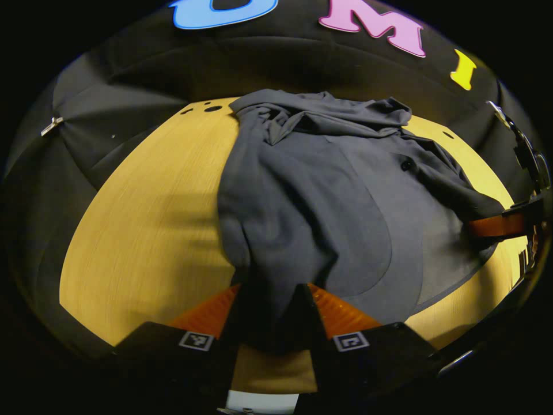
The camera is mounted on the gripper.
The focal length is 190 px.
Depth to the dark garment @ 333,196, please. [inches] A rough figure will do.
Looks like 7 inches.
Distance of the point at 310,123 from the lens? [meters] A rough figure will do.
It's 0.27 meters away.
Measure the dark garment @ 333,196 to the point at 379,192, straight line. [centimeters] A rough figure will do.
About 6 centimeters, straight-line.
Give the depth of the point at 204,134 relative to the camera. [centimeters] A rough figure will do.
It's about 32 centimeters away.
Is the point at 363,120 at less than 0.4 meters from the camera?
yes
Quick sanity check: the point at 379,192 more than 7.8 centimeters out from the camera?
yes
